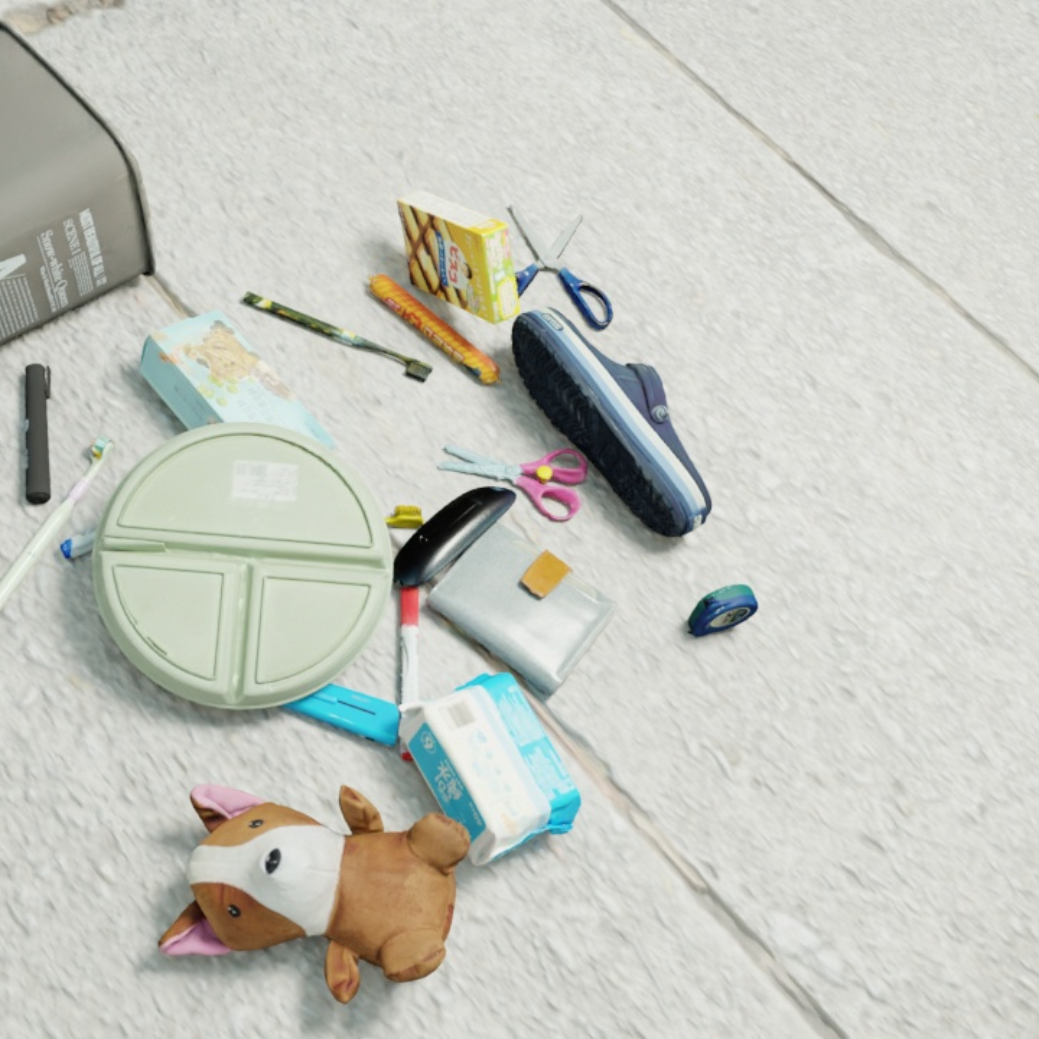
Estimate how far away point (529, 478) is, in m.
1.16
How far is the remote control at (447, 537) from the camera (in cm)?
110.9
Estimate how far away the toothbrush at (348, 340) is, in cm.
120.8
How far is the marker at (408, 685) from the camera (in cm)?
105.3
